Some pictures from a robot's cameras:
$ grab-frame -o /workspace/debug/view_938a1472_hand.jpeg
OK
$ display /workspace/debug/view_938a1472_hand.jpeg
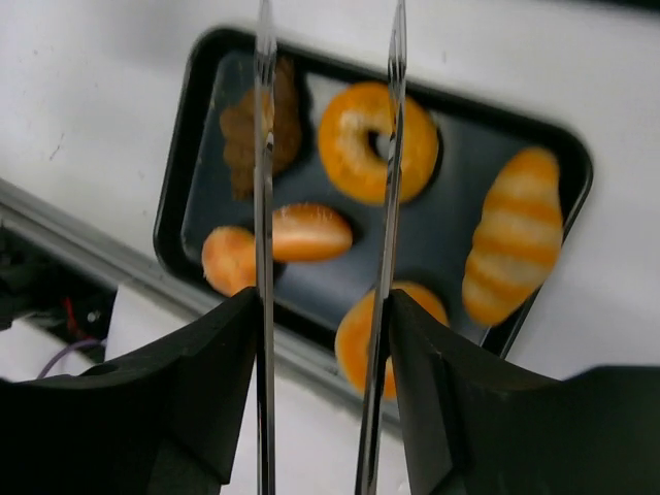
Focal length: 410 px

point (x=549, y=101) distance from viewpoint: 289 millimeters
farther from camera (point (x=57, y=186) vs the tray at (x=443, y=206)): Point (x=57, y=186)
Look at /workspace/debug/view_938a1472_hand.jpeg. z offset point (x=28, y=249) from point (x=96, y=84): 71 millimeters
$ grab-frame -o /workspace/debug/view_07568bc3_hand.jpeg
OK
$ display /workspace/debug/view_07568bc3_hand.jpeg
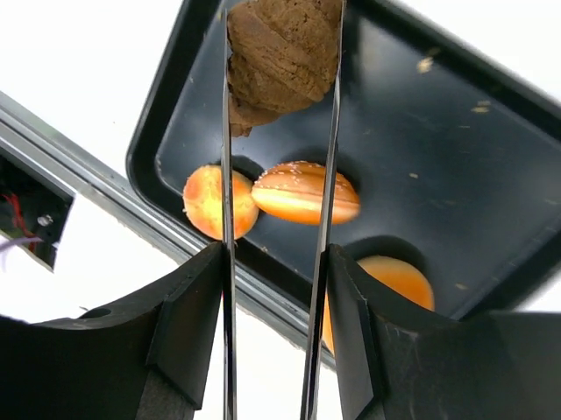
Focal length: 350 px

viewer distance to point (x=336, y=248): 137 millimeters
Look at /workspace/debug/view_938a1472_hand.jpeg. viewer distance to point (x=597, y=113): 280 millimeters
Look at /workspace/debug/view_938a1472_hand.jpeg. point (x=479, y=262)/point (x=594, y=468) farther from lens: Point (x=479, y=262)
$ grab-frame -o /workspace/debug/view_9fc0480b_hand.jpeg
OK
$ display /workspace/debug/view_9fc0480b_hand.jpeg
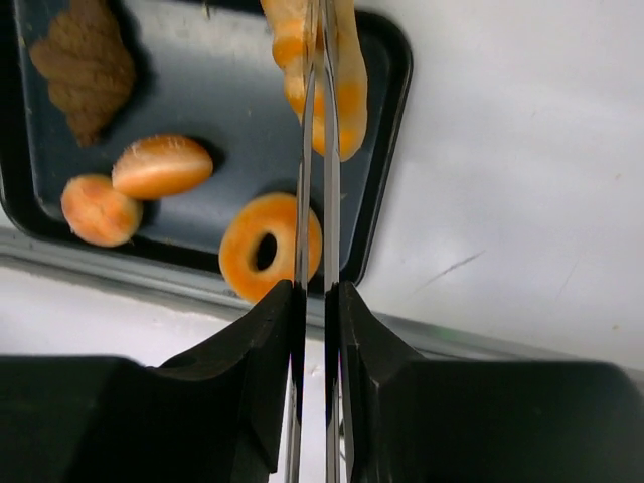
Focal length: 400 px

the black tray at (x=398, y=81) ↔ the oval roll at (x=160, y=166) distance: 194 millimeters
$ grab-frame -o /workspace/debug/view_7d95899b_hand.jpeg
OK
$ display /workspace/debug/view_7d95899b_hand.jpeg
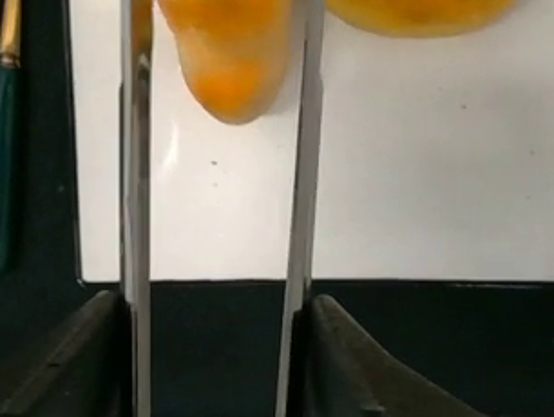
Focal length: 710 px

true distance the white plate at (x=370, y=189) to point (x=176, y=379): 108 millimeters
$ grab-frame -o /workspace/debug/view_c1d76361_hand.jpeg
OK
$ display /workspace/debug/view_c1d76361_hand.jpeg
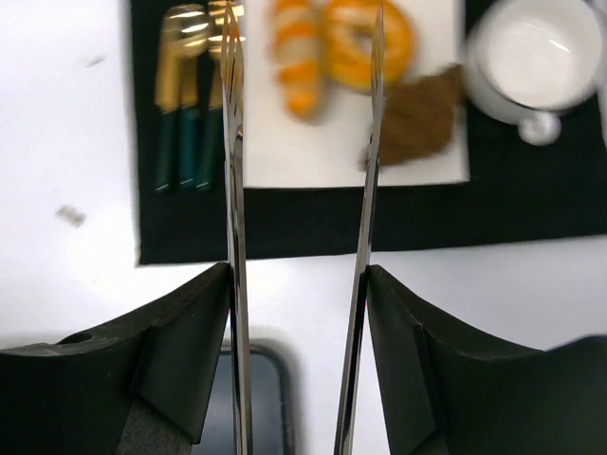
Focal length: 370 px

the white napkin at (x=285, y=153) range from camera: 359 millimeters
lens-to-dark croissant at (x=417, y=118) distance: 319 millimeters
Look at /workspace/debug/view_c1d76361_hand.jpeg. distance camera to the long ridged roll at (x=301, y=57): 313 millimeters
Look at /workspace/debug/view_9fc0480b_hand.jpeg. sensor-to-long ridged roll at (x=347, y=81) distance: 202 millimeters
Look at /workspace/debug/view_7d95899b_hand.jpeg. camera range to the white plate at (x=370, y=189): 268 millimeters
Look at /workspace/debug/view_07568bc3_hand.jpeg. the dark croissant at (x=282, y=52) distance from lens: 190 millimeters
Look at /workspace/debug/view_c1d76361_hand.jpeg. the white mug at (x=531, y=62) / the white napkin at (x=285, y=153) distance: 237 millimeters
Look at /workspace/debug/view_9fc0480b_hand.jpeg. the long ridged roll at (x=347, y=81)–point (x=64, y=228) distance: 331 millimeters
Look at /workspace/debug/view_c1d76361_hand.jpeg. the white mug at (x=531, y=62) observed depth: 331 millimeters
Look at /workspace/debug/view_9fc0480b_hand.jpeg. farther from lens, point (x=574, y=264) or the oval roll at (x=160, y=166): Point (x=574, y=264)
